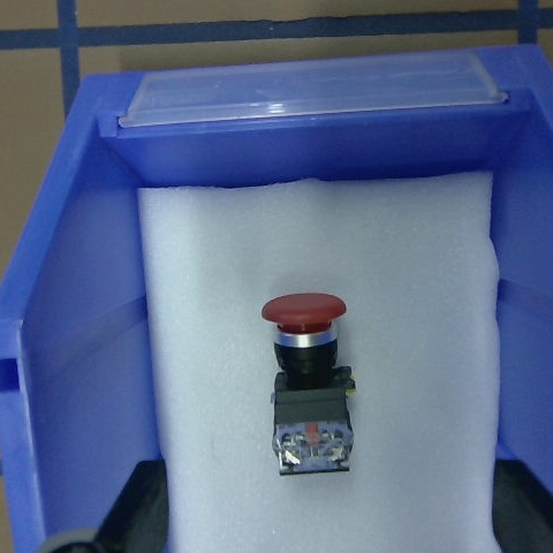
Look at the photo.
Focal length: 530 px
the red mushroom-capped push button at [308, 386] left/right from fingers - Left 0.006 meters.
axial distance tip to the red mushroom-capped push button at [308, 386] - 0.080 meters.
